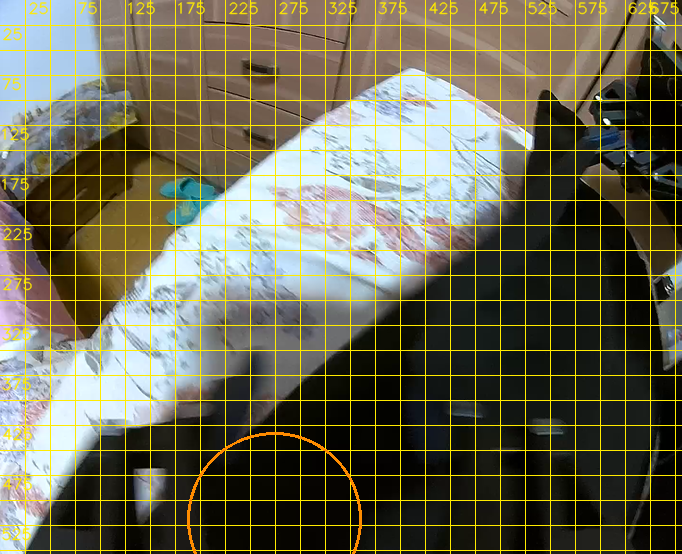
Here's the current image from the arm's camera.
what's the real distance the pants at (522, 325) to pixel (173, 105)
The direct distance between the pants at (522, 325) and pixel (173, 105) works out to 108.5 centimetres.

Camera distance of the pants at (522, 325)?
The pants at (522, 325) appear at a camera distance of 15.9 centimetres.

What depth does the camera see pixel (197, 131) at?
In camera coordinates, pixel (197, 131) has a depth of 80.6 centimetres.

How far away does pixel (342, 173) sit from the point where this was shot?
The picture puts pixel (342, 173) at a depth of 20.9 centimetres.

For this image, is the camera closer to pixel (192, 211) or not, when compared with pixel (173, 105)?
No.

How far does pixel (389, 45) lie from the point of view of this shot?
The depth at pixel (389, 45) is 39.4 centimetres.

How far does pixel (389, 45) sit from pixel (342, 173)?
The vector from pixel (342, 173) to pixel (389, 45) has a length of 38.8 centimetres.

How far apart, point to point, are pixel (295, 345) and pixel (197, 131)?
The real-world distance between pixel (295, 345) and pixel (197, 131) is approximately 95.3 centimetres.

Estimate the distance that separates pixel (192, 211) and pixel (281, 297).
distance from pixel (192, 211) to pixel (281, 297) is roughly 99.2 centimetres

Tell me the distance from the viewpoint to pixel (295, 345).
From where the picture was taken, pixel (295, 345) is about 14.2 centimetres away.

